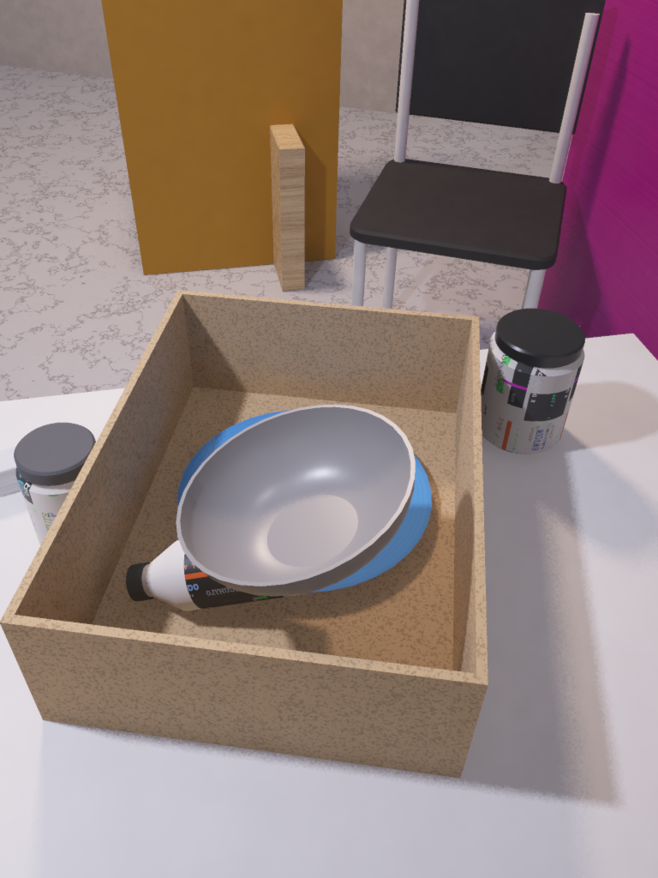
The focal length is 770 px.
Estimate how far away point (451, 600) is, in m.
0.641
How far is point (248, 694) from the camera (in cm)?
49.7
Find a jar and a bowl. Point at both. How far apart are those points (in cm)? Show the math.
Jar: pixel (530, 380), depth ~ 71.5 cm
Bowl: pixel (297, 500), depth ~ 59.7 cm
Offset in the image plane ~ 23.4 cm
Depth offset = 71.5 - 59.7 = 11.8 cm
Total distance = sqrt(offset in the image plane**2 + depth offset**2) = sqrt(23.4**2 + 11.8**2) = 26.2 cm
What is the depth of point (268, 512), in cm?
59.5
